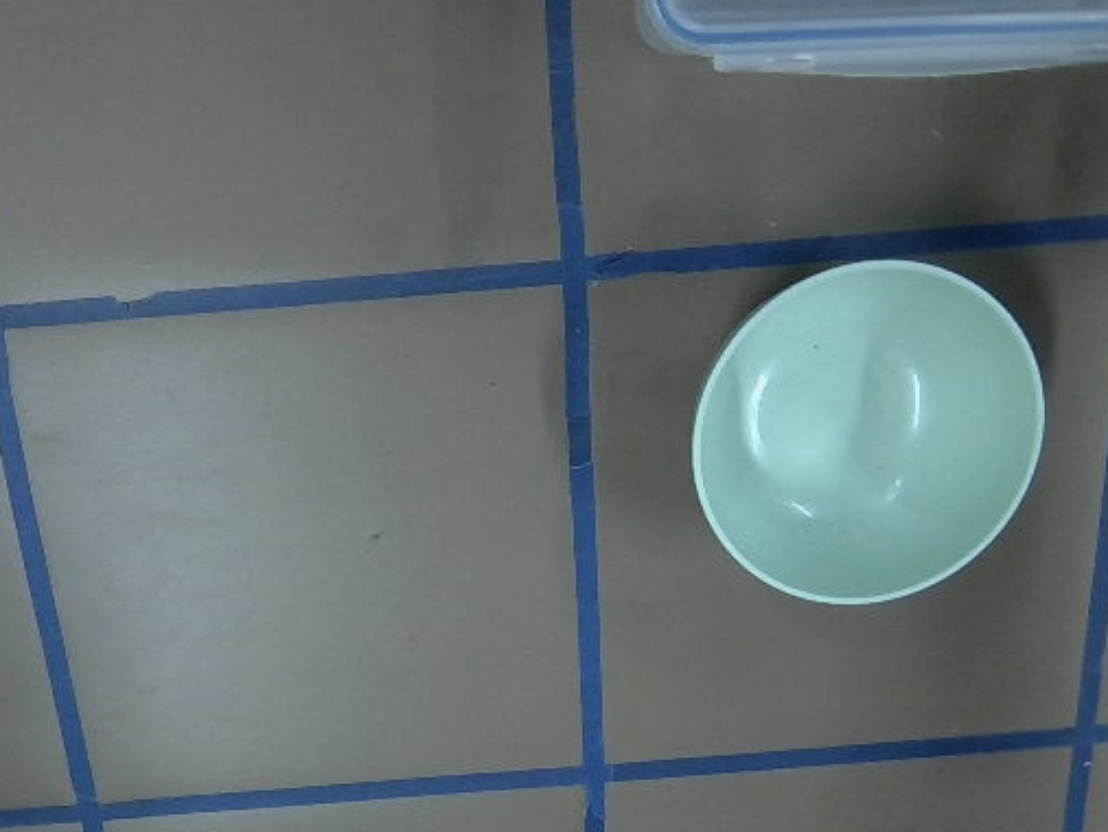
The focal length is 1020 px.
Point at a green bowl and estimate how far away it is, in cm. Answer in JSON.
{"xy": [872, 410], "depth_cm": 43.8}
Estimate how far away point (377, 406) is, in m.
0.438
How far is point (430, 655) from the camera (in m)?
0.473
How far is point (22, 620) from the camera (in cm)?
46.4
